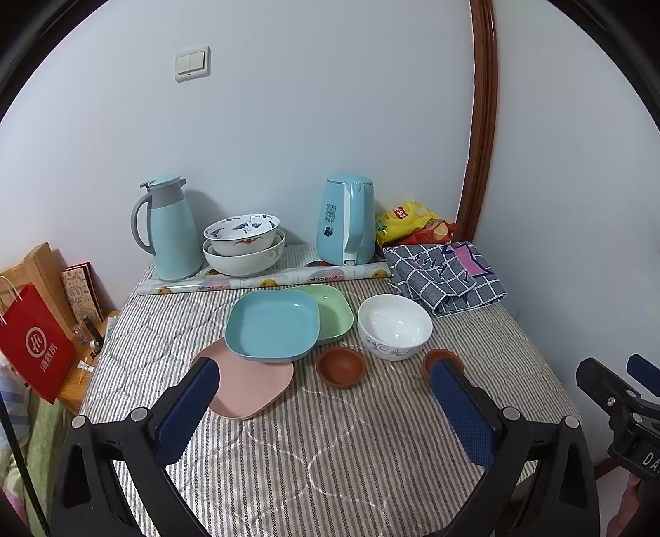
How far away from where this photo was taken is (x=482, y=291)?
51.1 centimetres

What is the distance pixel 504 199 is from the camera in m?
0.574

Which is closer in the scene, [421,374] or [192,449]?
[192,449]

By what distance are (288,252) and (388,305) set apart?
33.2 centimetres

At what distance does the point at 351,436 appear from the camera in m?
0.289

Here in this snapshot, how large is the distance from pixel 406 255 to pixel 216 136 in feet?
1.779

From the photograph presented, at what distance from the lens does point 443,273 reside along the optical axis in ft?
1.748

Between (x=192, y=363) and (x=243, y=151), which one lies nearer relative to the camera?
(x=192, y=363)

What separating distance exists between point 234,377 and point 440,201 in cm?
74.5

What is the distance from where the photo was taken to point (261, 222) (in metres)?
0.618

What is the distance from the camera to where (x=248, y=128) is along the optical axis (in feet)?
1.676

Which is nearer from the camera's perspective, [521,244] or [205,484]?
[205,484]

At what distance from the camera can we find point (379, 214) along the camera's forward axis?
70.6 cm

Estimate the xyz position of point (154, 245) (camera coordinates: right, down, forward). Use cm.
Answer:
(-39.3, -9.5, 48.1)

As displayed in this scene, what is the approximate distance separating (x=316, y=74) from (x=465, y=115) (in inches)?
18.15

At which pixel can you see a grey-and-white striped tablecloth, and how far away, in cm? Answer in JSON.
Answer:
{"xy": [330, 455], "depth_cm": 26.8}

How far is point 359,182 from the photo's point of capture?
46.5 cm

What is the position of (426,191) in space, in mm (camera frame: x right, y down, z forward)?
(304, -292, 689)
